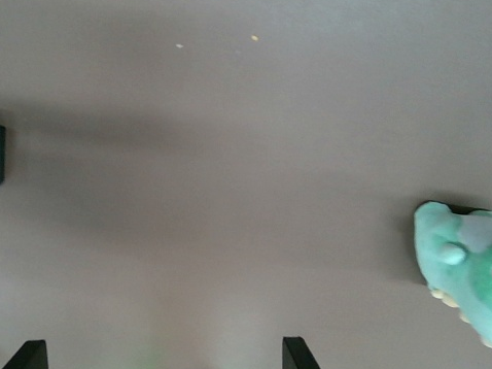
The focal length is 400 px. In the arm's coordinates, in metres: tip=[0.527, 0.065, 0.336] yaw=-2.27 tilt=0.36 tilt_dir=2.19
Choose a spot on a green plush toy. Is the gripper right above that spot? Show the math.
Green plush toy: pixel (477, 279)
Where the gripper would land: (206, 122)
Error right in the picture ≈ 0.275 m
Error up in the picture ≈ -0.119 m
Picture right, in the arm's axes = (cos(yaw), sin(yaw)) = (cos(-2.27), sin(-2.27)) = (-0.644, -0.765)
Picture up, in the arm's axes = (-sin(yaw), cos(yaw)) = (0.765, -0.644)
Move = error right × picture right + error up × picture up = 0.275 × (-0.644, -0.765) + (-0.119) × (0.765, -0.644) = (-0.268, -0.134) m
New position = tip + move = (0.527, 0.065) + (-0.268, -0.134) = (0.259, -0.069) m
Length of the move = √((-0.268)² + (-0.134)²) = 0.300 m
Lined up (within 0.02 m)? 0.300 ≥ 0.02, so no
